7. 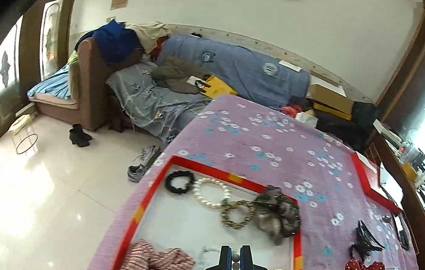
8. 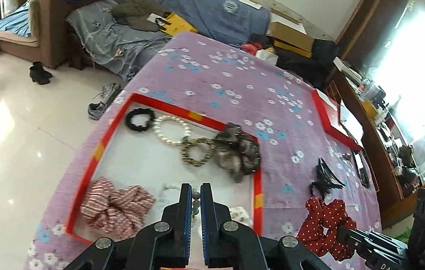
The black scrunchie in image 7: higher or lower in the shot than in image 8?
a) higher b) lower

b

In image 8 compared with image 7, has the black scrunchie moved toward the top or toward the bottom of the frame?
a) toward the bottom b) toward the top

b

